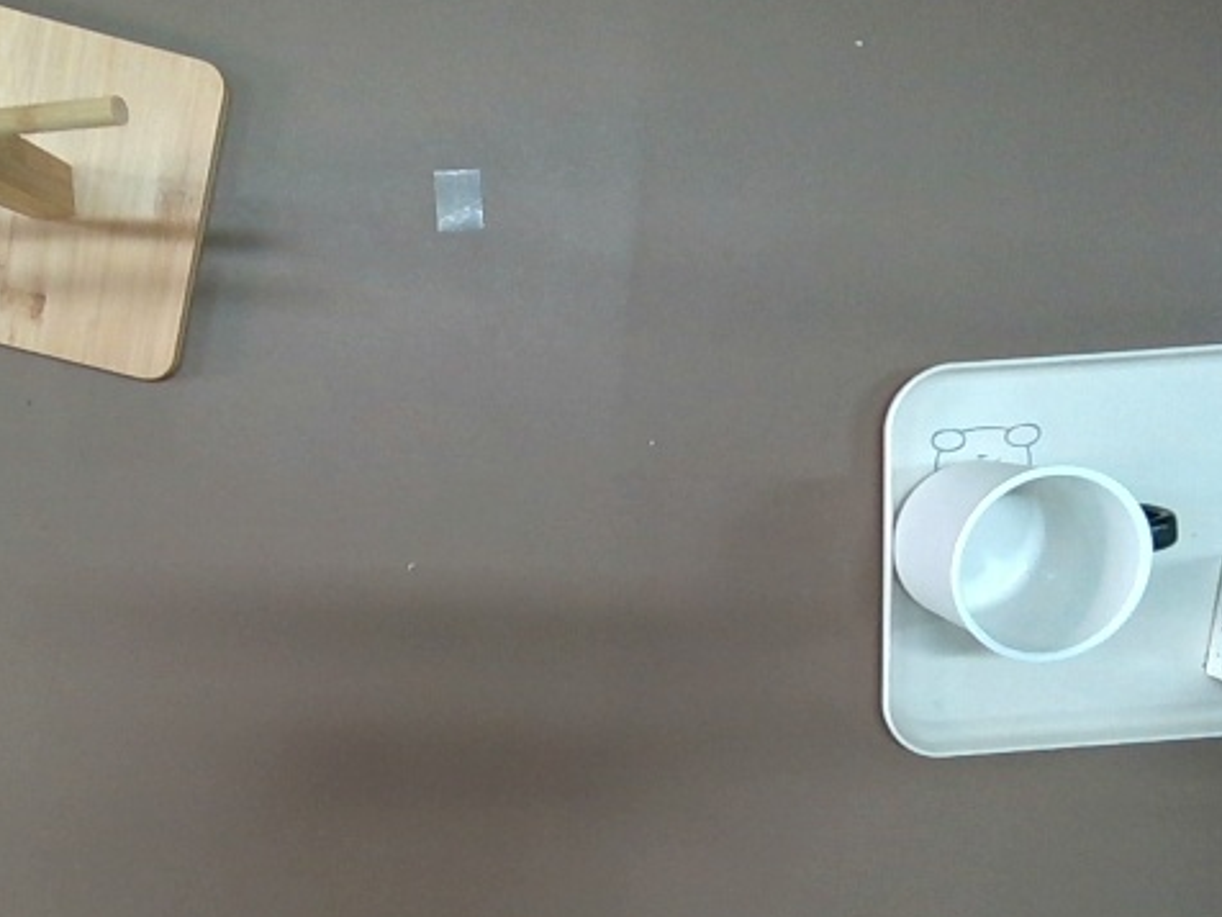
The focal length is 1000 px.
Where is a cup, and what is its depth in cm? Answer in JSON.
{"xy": [1030, 556], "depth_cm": 55.3}
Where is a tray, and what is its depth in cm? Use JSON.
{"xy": [1184, 425], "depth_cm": 53.8}
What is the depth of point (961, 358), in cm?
53.1
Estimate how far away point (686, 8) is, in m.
0.496
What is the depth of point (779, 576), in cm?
55.3
